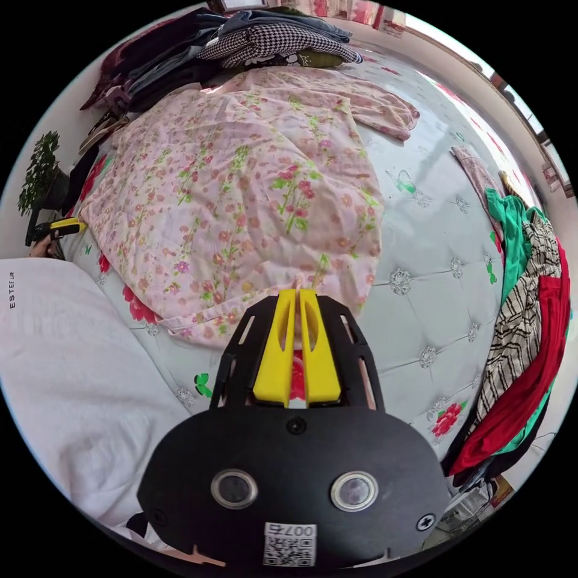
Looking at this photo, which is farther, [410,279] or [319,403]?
[410,279]

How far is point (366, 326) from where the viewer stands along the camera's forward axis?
0.629 feet

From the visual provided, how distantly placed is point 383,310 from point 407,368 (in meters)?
0.096

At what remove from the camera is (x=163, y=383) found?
201mm

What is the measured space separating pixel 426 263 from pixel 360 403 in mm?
230

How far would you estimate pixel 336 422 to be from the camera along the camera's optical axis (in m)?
0.044

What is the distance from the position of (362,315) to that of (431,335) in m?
0.118

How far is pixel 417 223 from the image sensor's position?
0.621ft

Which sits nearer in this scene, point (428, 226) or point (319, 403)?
point (319, 403)

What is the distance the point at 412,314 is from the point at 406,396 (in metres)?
0.125

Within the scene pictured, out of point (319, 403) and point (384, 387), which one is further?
point (384, 387)

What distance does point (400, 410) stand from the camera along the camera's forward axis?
18.8 centimetres

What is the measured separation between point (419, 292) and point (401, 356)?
89 mm

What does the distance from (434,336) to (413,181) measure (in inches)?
9.55

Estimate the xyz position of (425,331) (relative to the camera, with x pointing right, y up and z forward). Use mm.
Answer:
(191, -51, 187)

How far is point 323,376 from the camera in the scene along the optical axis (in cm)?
6.5

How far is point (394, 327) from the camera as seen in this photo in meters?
0.190

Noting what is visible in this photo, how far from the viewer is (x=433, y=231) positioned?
18.8cm

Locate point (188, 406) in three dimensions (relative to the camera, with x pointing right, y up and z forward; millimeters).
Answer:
(-155, -170, 198)

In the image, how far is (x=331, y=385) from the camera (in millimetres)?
62

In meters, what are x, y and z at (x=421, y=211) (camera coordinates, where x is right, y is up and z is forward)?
(0.200, 0.127, 0.189)
